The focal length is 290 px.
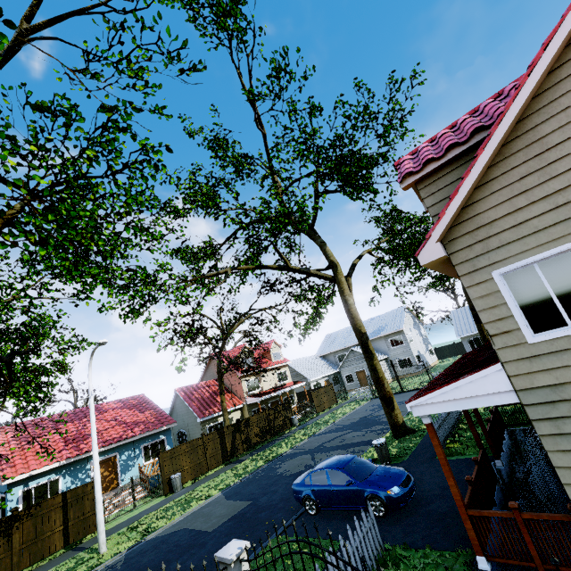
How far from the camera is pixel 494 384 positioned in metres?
5.34

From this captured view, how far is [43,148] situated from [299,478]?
42.3 ft

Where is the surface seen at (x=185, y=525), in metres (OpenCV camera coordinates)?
(-4.55, 10.91, 12.95)

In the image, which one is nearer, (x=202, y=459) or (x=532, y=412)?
(x=532, y=412)

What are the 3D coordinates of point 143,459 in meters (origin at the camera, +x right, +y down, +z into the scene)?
(-10.93, 13.39, 21.92)

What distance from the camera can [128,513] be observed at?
1664 centimetres

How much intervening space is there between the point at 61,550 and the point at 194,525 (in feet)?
25.0

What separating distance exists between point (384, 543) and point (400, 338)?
114 feet

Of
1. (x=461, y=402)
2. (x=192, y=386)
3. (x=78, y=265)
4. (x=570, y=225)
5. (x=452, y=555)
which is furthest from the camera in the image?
(x=192, y=386)

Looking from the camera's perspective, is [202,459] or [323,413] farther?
[323,413]

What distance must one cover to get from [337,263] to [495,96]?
12.5m

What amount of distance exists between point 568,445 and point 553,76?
6.30 m

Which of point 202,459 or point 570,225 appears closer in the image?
point 570,225

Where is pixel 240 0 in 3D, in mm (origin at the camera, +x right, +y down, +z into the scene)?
(-2044, -12933, 12953)

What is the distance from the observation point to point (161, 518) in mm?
14484

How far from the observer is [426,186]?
22.0ft

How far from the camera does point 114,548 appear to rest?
41.3ft

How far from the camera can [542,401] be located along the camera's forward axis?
16.1 ft

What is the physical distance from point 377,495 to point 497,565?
392 cm

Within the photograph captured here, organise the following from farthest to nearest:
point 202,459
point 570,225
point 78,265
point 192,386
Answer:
point 192,386, point 202,459, point 78,265, point 570,225

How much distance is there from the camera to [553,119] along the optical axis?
498cm

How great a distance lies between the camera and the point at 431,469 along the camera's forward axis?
1099cm

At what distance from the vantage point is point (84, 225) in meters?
7.88
